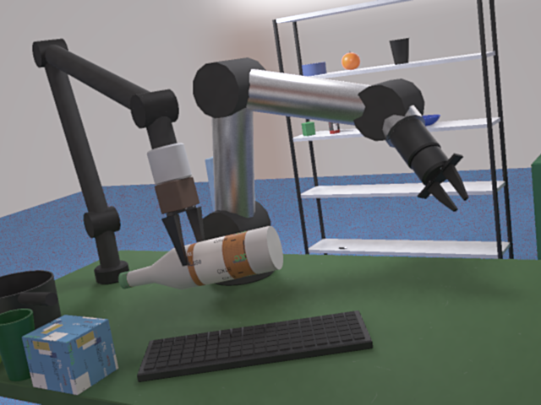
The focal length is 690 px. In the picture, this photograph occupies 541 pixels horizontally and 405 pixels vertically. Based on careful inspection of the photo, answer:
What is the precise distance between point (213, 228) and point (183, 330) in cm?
26.9

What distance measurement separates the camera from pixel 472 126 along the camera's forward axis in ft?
8.14

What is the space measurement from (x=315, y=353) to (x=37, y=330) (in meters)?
0.44

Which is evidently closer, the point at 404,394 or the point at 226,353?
the point at 404,394

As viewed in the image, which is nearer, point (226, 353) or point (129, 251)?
point (226, 353)

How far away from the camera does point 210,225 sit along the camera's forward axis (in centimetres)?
142.2

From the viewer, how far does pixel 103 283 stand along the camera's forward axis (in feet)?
5.12

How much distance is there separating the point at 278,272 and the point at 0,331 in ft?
1.94

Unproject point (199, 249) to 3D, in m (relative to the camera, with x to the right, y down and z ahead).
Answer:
(-0.123, 0.081, 1.186)

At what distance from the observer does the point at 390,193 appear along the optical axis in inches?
106.95

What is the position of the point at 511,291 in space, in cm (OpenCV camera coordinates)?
(41.1, 15.2, 117.8)

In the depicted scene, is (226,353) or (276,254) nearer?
(226,353)

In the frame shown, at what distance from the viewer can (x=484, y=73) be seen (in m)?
2.41

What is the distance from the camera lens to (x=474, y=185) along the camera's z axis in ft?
8.64

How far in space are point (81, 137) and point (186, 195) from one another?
1.580 ft

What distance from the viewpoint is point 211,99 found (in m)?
1.34

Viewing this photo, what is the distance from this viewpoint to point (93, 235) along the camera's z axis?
60.63 inches
